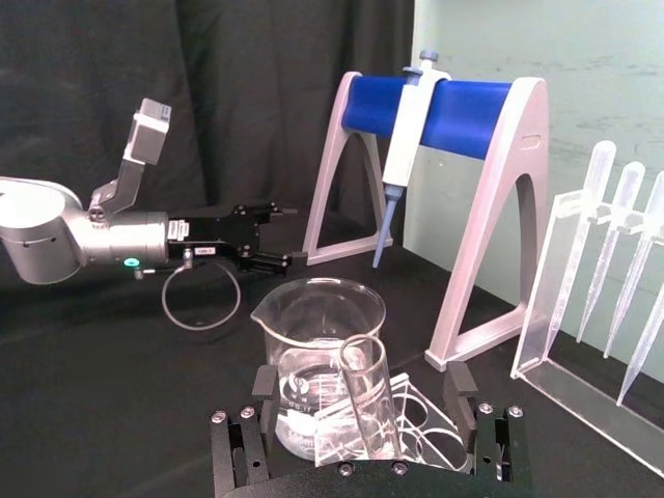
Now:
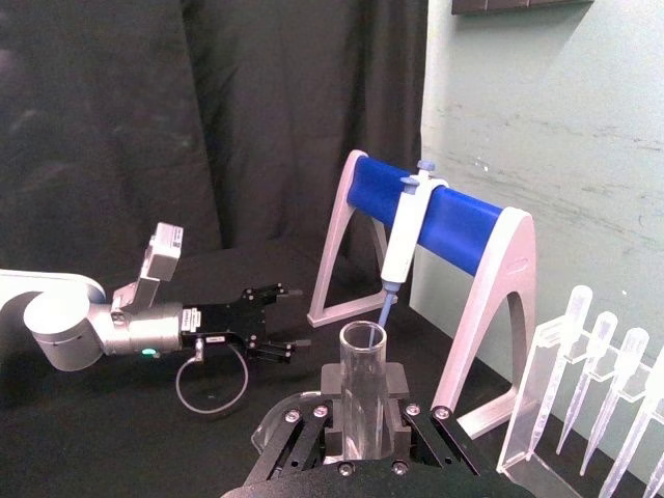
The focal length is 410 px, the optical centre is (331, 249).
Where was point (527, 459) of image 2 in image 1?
[542, 365]
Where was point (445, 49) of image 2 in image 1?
[434, 4]
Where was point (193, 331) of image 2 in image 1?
[181, 240]
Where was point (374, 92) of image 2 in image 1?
[362, 44]
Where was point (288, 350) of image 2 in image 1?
[285, 260]
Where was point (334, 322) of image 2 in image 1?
[329, 261]
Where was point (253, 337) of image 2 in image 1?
[246, 247]
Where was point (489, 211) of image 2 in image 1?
[498, 88]
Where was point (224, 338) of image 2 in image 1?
[215, 250]
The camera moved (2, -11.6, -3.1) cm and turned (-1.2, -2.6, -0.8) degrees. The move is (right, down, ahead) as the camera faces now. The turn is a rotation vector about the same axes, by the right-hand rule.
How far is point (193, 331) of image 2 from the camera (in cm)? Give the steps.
In image 1: (181, 240)
Lens distortion: small
With the camera's turn undone = (181, 240) rotated by (1.2, 2.6, 0.8) degrees = (202, 230)
Shift in y = 230 - 331 = -101 px
Pixels from centre = 230 - 249 = -19 px
Depth = (focal length * move down - pixels from centre * move ahead) / shift = (410 * (-11.6) - (-19) * (-3.1)) / (-101) = (-4756 - 58.9) / (-101) = -4814.9 / (-101) = 47.7 cm
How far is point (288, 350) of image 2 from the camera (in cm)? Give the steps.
In image 1: (285, 260)
Lens distortion: small
With the camera's turn undone = (285, 260) rotated by (1.2, 2.6, 0.8) degrees = (304, 251)
Shift in y = 251 - 350 = -99 px
Pixels from centre = 251 - 249 = 2 px
Depth = (focal length * move down - pixels from centre * move ahead) / shift = (410 * (-11.6) - 2 * (-3.1)) / (-99) = (-4756 - (-6.2)) / (-99) = -4749.8 / (-99) = 48.0 cm
